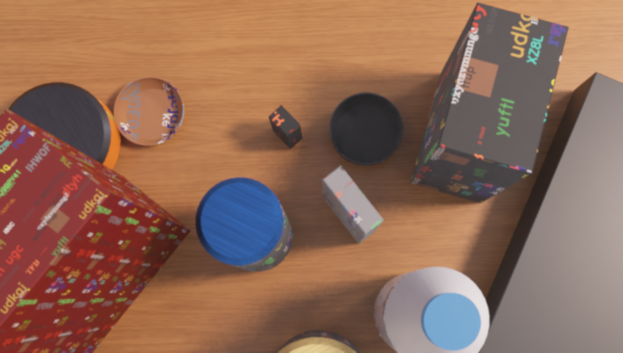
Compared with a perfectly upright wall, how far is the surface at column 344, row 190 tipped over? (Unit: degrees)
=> 90°
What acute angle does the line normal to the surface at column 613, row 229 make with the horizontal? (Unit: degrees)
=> 90°
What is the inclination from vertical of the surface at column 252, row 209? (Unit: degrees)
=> 90°
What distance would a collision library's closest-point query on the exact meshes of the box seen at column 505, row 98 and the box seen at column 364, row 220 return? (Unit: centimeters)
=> 4.5 cm
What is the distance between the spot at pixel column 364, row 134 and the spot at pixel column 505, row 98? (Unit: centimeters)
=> 16.4 cm
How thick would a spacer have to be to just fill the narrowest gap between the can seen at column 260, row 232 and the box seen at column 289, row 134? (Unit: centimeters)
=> 4.6 cm
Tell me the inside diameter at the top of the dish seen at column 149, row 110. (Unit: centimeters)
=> 5.3 cm
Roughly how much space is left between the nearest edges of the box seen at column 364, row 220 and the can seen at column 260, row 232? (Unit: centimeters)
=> 3.2 cm
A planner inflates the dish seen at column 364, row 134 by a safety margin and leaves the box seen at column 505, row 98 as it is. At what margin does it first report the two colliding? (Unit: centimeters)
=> 1.6 cm
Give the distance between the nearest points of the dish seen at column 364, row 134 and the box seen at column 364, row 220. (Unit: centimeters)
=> 1.8 cm
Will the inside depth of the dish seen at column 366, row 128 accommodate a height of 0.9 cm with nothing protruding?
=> Yep
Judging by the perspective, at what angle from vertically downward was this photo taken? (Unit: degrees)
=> 9°
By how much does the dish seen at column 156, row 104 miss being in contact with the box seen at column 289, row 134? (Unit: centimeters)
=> 6.9 cm
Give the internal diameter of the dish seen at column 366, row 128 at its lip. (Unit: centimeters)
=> 5.4 cm
